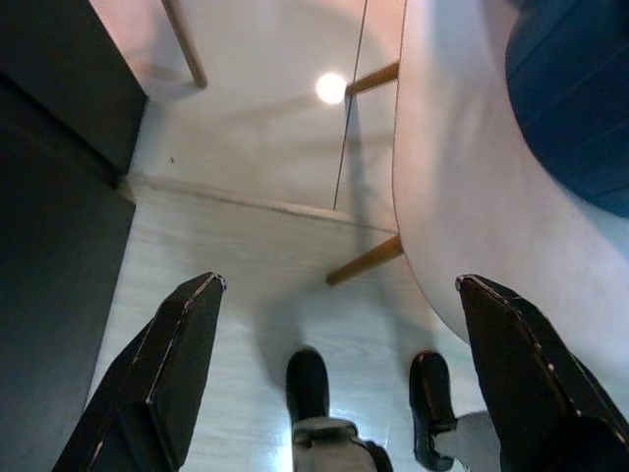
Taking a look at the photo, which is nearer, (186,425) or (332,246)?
(186,425)

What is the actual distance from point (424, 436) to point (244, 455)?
0.286 meters

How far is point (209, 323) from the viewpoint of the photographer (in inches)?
3.98

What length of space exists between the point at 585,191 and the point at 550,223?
41 mm

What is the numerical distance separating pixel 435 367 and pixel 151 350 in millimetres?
660

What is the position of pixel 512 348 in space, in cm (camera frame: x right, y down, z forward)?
(4.1, 2.4, 8.4)

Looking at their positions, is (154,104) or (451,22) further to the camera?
(154,104)

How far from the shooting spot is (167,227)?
660mm

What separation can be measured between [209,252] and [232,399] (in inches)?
9.36

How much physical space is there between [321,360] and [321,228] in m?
0.220

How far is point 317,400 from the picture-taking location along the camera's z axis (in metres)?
0.596

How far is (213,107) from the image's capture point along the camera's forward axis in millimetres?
701

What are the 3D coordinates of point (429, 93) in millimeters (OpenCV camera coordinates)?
(86, -105, 301)

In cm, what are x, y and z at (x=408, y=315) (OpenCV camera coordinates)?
(16.0, 14.2, 69.4)

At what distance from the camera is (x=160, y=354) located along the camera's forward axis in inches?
2.97

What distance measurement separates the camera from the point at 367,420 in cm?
65.1

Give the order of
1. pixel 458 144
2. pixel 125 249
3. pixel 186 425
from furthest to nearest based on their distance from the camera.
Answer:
1. pixel 125 249
2. pixel 458 144
3. pixel 186 425

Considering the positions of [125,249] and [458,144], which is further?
[125,249]

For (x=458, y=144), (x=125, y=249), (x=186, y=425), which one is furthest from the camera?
(x=125, y=249)

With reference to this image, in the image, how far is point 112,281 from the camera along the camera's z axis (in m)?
0.621

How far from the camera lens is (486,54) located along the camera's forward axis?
1.091 feet

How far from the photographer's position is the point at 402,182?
302 millimetres

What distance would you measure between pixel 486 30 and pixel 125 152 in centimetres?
51.7
